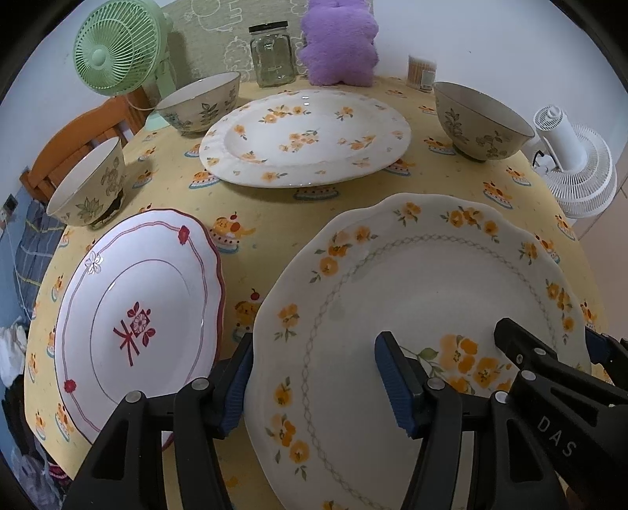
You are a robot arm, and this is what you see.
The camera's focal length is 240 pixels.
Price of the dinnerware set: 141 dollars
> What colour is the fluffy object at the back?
The fluffy object is purple.
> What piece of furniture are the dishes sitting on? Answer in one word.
Table
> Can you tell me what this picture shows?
Black gripper fingers reach over plates and bowls with floral patterns, with a glass jar, a fluffy toy-like object and fans towards the back.
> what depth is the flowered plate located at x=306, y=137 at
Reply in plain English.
Around 22.9 centimeters.
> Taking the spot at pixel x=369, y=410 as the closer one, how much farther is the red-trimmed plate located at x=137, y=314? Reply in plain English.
Around 3.4 centimeters, I think.
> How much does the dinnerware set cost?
The dinnerware set costs 141 dollars.
